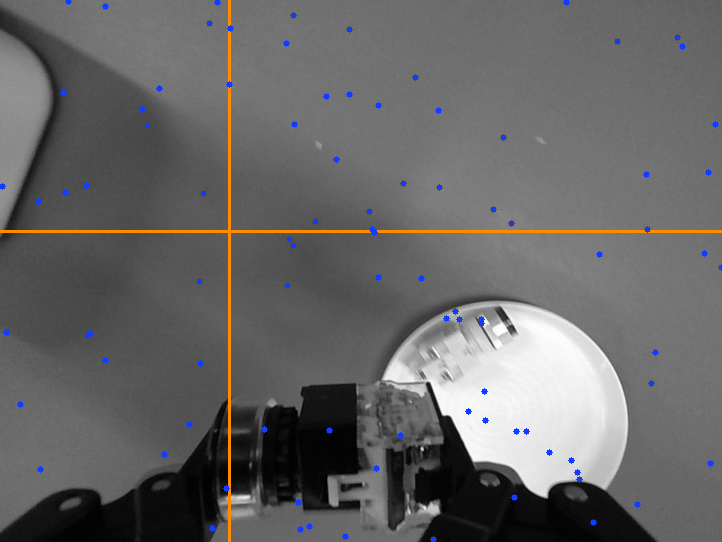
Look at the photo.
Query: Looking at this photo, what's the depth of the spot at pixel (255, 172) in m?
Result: approximately 0.354 m
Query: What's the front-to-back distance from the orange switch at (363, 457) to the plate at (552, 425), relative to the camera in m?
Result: approximately 0.221 m
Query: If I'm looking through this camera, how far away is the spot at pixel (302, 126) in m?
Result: approximately 0.344 m
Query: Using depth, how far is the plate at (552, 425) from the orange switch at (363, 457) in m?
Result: approximately 0.276 m
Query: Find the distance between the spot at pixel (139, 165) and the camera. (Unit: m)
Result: approximately 0.366 m
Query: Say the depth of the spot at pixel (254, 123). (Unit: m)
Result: approximately 0.349 m
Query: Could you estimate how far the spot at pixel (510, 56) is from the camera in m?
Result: approximately 0.318 m
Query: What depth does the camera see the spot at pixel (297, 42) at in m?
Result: approximately 0.338 m
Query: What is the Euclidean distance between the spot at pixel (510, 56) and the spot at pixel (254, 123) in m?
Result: approximately 0.202 m
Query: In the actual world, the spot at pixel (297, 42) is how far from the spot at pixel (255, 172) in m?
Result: approximately 0.105 m
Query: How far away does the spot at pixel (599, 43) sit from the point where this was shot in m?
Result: approximately 0.309 m
